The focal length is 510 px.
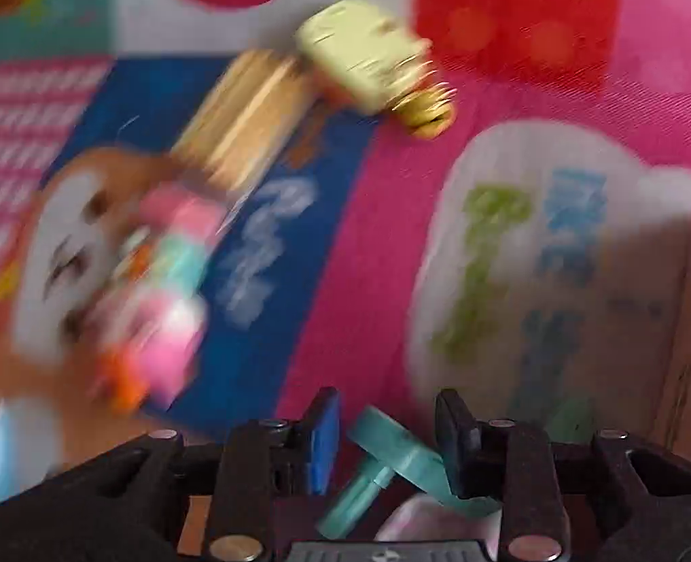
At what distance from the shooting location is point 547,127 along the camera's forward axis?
0.672ft

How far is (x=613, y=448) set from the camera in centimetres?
7.8

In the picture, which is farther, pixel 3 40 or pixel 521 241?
pixel 3 40

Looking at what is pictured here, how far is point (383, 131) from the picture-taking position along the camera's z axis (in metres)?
0.222

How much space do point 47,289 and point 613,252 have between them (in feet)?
0.884

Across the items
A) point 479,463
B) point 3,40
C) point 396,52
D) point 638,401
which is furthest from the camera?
point 3,40

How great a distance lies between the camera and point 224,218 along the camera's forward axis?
0.726ft

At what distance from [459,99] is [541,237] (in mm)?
79

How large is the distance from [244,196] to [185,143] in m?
0.038

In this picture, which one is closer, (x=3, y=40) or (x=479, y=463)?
(x=479, y=463)

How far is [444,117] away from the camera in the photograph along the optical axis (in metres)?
0.207

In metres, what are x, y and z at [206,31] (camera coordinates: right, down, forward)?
(-0.084, -0.146, 0.265)

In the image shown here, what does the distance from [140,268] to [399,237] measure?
0.340ft

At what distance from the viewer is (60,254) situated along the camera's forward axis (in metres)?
0.242

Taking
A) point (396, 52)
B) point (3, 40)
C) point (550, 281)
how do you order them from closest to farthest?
1. point (550, 281)
2. point (396, 52)
3. point (3, 40)

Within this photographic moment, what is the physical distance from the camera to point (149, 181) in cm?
24.3

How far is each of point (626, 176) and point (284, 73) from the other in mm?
160

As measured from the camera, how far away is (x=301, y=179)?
8.71 inches

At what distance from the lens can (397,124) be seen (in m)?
0.221

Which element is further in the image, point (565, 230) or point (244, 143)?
point (244, 143)

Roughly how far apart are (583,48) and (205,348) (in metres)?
0.217

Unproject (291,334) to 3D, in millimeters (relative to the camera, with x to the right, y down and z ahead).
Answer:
(-21, 21, 197)

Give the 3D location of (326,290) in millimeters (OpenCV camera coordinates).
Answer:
(-8, 4, 200)
